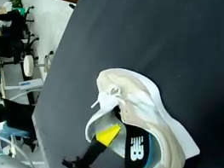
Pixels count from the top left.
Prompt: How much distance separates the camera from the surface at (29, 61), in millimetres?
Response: 2482

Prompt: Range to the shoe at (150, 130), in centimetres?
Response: 28.0

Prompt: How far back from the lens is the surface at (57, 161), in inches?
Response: 31.9

